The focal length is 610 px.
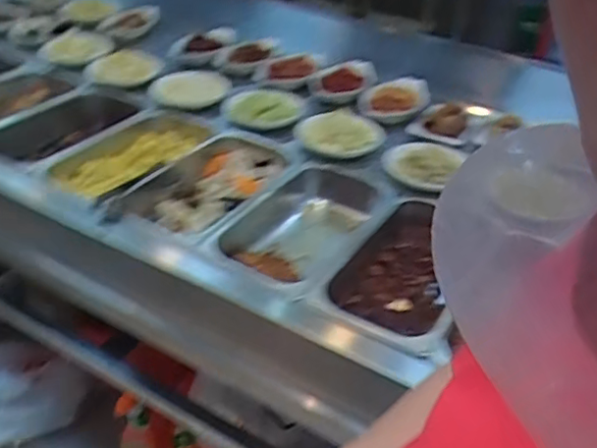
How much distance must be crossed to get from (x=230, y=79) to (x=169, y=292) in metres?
0.824

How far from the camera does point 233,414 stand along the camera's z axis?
1314 mm

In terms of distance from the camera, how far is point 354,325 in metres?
0.750

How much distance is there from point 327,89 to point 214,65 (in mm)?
356

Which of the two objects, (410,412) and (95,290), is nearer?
(410,412)

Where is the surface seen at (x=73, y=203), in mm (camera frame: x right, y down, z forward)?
(-342, -31, 924)

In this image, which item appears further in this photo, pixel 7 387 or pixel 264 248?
pixel 7 387

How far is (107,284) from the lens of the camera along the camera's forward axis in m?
0.894

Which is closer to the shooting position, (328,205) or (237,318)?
(237,318)

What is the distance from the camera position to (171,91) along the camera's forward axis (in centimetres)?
132.9

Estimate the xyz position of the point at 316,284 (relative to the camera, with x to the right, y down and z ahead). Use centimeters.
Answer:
(2.4, 7.8, 79.1)

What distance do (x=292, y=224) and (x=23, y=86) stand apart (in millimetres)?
941

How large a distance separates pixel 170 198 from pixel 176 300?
0.798ft

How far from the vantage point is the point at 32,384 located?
147.4 centimetres

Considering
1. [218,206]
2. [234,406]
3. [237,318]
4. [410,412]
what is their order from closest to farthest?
1. [410,412]
2. [237,318]
3. [218,206]
4. [234,406]

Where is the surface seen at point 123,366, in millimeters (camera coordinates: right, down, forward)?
(-296, 241, 1029)

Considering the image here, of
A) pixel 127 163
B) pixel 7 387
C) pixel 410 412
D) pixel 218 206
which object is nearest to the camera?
pixel 410 412

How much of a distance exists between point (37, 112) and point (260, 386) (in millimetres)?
812

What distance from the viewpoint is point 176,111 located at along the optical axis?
1293 mm

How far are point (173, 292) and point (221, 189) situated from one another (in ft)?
0.957

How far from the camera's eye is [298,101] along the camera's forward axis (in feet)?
4.171

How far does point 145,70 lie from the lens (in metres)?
1.420

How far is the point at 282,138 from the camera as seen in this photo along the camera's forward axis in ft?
3.860
